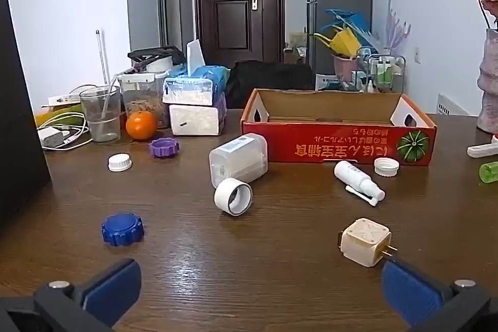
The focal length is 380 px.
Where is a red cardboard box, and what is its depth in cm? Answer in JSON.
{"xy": [305, 125], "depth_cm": 61.6}
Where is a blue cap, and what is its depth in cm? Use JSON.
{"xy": [122, 229], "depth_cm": 44.6}
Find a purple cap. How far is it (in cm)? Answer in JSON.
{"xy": [161, 146], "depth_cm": 69.8}
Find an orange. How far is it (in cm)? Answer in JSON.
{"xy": [142, 123], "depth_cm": 74.1}
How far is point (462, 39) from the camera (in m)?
1.47
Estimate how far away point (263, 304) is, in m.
0.36
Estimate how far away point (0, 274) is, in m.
0.38
